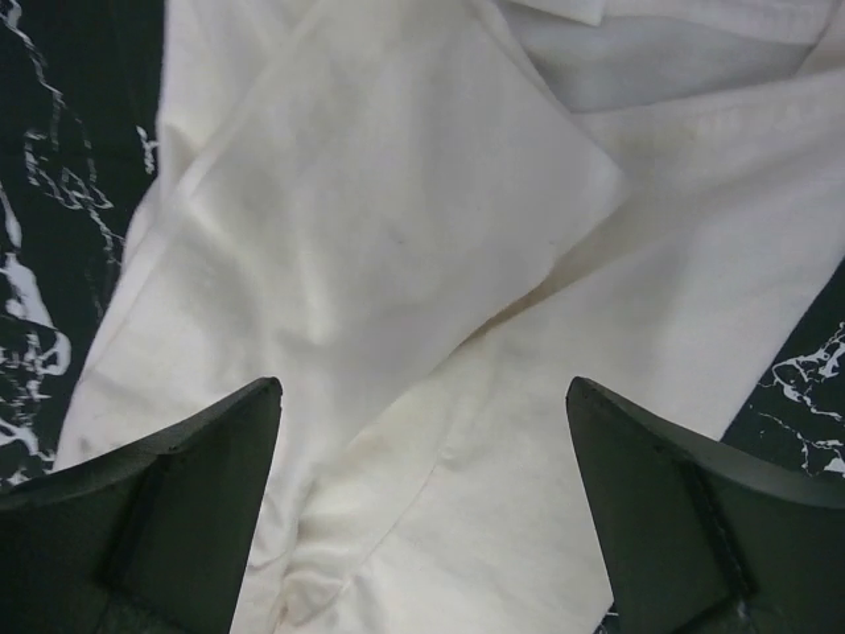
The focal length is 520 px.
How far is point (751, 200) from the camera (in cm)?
16.4
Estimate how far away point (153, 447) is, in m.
0.094
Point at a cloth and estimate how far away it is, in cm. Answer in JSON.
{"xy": [391, 230], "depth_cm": 18.0}
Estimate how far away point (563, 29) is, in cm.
15.9
